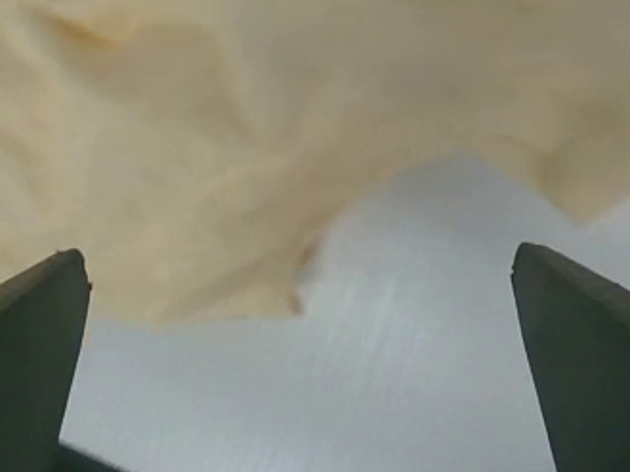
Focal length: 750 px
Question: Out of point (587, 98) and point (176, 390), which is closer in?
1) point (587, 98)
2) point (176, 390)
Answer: 1

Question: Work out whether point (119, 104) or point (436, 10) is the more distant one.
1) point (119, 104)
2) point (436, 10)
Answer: 1

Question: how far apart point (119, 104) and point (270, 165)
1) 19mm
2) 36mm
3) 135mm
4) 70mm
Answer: 4

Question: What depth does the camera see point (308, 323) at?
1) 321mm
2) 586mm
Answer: 1

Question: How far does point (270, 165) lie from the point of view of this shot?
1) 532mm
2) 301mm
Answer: 2

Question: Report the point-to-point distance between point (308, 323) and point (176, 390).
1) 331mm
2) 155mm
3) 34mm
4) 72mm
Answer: 4

